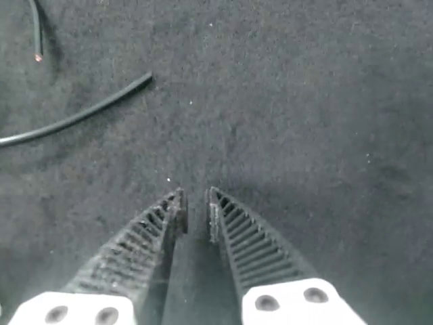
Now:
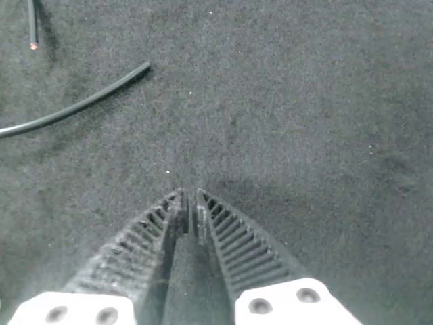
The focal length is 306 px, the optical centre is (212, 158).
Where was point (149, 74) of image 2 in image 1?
[150, 85]
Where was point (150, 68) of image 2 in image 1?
[152, 78]
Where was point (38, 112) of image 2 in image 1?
[41, 121]
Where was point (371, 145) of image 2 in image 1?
[368, 154]
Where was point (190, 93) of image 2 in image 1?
[191, 102]
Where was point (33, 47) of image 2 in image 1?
[38, 59]
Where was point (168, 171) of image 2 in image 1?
[168, 179]
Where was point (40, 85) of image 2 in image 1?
[44, 95]
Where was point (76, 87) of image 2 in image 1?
[79, 97]
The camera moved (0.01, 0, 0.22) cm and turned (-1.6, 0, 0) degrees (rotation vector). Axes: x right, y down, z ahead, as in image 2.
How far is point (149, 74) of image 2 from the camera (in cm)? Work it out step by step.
Match in image 1: (150, 85)
Lens distortion: small
With the camera's turn undone = (150, 85) rotated by (1.6, 0, 0) degrees = (150, 76)
Parallax in y = 76 − 74 = 2 px, too small to triangulate
Depth by eye ≈ 14.6 cm
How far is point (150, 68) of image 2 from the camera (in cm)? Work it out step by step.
Match in image 1: (152, 78)
Lens distortion: small
With the camera's turn undone = (152, 78) rotated by (1.6, 0, 0) degrees = (152, 69)
Parallax in x = 152 − 150 = 2 px, too small to triangulate
Depth by eye ≈ 14.6 cm
